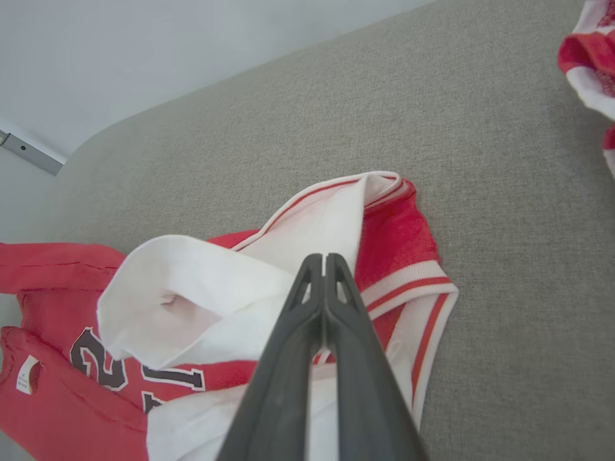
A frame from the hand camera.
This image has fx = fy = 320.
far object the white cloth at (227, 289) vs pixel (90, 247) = Pixel (90, 247)
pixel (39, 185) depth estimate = 87.0 centimetres
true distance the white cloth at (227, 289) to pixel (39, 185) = 101.3 centimetres
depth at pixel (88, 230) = 35.2 centimetres
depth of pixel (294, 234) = 15.1 centimetres
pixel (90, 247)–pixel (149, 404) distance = 14.2 centimetres
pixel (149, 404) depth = 20.5 centimetres
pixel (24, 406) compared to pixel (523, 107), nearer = Pixel (523, 107)
